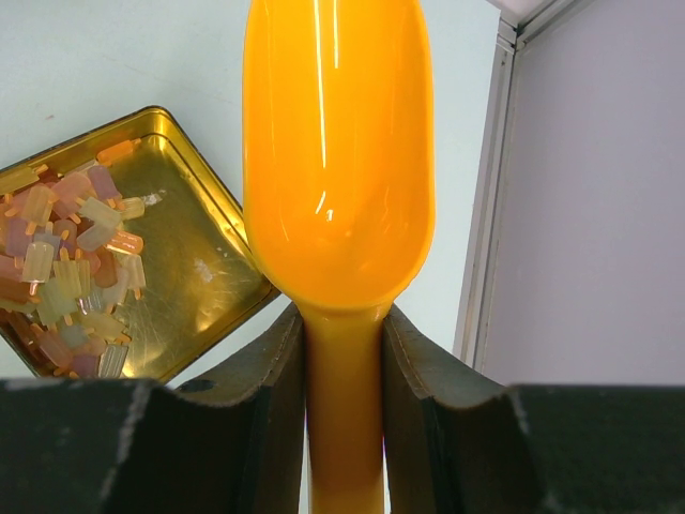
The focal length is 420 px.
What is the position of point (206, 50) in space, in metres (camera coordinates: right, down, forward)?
(-0.132, -0.195, 0.387)

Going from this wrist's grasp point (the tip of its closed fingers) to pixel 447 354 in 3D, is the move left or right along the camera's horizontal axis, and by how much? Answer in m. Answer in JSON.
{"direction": "right", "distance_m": 0.024}

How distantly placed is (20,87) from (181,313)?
213 millimetres

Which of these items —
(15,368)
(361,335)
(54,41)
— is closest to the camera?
(361,335)

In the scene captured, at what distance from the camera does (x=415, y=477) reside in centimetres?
6.5

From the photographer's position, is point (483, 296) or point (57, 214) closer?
point (57, 214)

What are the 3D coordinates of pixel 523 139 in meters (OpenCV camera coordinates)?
(0.241, -0.164, 0.567)

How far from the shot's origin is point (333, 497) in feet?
0.38

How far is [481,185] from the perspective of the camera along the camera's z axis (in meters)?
0.53

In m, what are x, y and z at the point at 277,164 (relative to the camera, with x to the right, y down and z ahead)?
(-0.020, -0.027, 0.117)

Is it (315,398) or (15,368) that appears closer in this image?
(315,398)

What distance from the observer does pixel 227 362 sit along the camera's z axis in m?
0.09

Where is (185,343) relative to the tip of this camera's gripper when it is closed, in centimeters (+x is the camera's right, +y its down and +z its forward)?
(-13.0, 5.0, 18.8)

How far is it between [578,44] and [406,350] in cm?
59.0

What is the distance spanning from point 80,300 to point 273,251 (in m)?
0.25

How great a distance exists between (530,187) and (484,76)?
156mm

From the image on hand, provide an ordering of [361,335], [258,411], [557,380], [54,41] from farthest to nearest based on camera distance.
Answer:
[557,380] → [54,41] → [361,335] → [258,411]

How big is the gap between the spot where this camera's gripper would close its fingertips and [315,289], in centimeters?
4.0

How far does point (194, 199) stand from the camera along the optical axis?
357 millimetres

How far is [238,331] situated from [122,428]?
33.8cm

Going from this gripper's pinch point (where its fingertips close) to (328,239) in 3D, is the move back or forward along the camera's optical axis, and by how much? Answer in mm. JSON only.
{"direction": "back", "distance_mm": 32}

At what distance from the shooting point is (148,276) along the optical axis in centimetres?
33.2

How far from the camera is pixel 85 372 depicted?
296mm

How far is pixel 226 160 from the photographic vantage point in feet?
1.25

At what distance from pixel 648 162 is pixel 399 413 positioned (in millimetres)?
433

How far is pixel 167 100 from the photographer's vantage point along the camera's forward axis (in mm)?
366

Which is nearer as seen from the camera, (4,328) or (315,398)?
(315,398)
